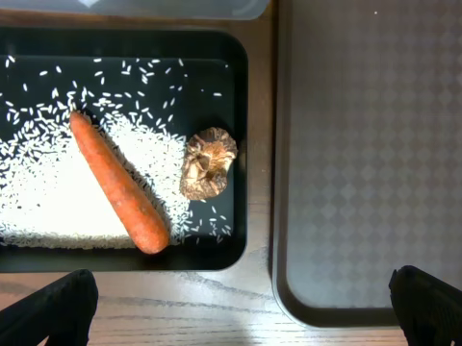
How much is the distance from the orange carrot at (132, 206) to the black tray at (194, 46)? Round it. About 14 cm
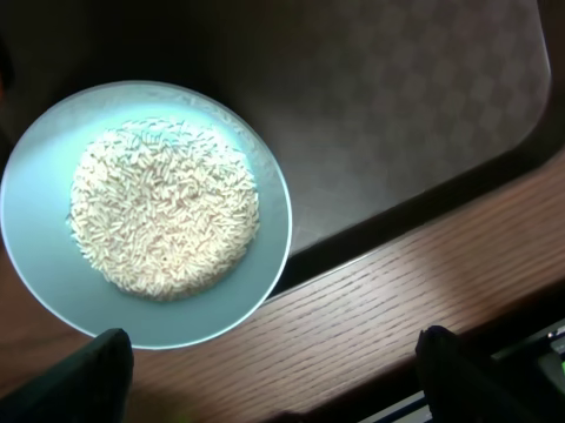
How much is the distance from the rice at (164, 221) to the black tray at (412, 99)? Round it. About 14 cm
